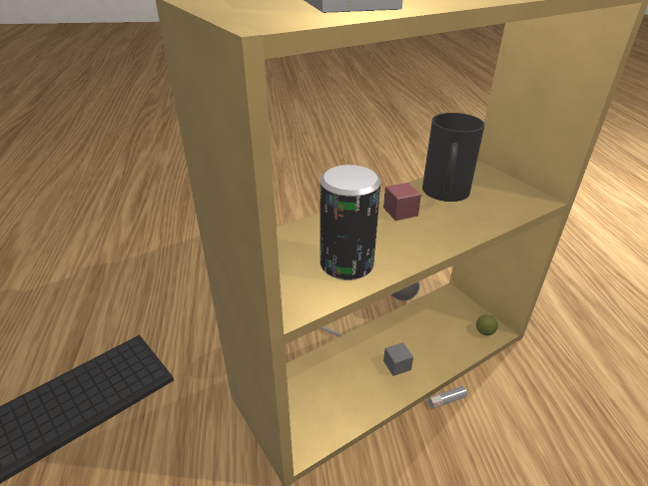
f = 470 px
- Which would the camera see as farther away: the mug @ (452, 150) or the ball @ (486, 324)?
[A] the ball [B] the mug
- [A] the ball
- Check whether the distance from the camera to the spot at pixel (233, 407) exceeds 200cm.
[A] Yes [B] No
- [B] No
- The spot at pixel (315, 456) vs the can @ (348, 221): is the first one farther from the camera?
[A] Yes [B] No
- [A] Yes
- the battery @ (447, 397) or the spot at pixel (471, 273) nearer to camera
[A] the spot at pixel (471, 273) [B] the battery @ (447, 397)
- [B] the battery @ (447, 397)
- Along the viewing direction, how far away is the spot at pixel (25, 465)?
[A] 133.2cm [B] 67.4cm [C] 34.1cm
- [B] 67.4cm
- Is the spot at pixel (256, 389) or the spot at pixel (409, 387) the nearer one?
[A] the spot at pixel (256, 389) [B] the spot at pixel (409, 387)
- [A] the spot at pixel (256, 389)
